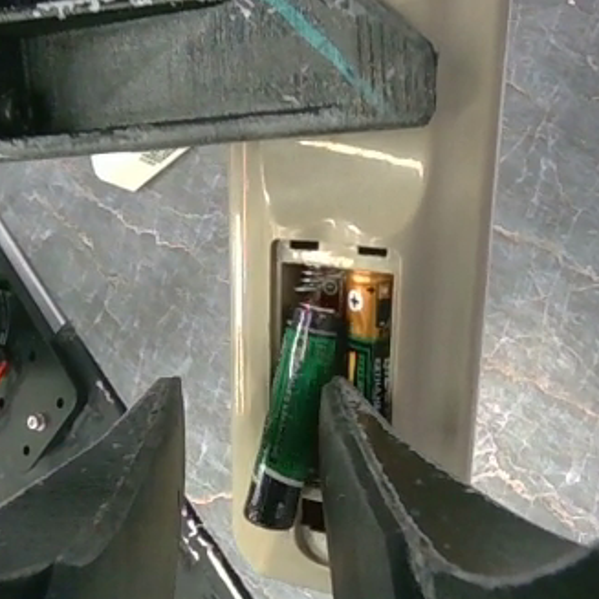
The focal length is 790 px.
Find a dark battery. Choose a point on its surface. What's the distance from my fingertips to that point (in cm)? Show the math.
Where the fingertips would meet: pixel (253, 392), depth ≈ 15.0 cm
Dark battery: pixel (312, 337), depth ≈ 14.5 cm
Ahead = object depth - fingertip depth = 14.5 - 15.0 = -0.5 cm
Right of the fingertips ≈ 1.1 cm
Down from the fingertips ≈ -1.0 cm
Straight-line distance = sqrt(ahead^2 + right^2 + down^2) = sqrt((-0.5)^2 + 1.1^2 + (-1.0)^2) = 1.6 cm
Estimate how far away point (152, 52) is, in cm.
13.5
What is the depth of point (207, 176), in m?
0.43
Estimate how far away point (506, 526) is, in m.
0.08
